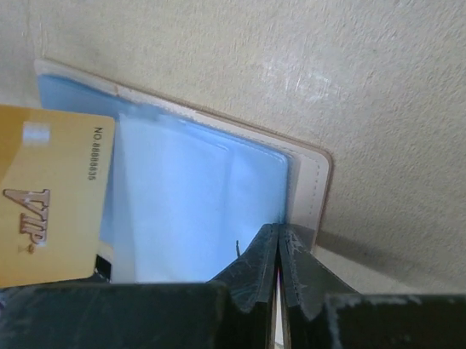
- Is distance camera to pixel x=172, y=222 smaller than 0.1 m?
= No.
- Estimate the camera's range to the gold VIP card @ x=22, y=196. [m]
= 0.164
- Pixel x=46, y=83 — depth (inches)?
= 8.0
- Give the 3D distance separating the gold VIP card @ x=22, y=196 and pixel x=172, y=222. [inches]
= 2.5
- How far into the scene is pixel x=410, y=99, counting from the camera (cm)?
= 10.3
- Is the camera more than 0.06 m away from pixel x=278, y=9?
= Yes.
